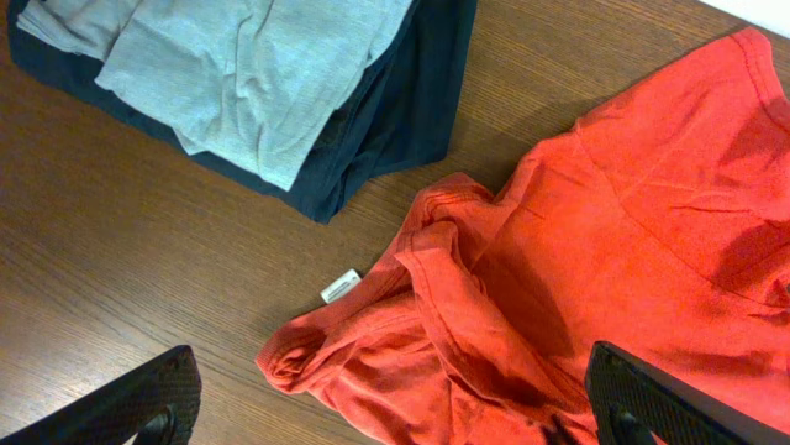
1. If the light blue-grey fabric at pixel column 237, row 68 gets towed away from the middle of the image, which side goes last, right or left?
Right.
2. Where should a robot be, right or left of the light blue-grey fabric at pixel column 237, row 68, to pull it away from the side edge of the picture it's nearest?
Right.
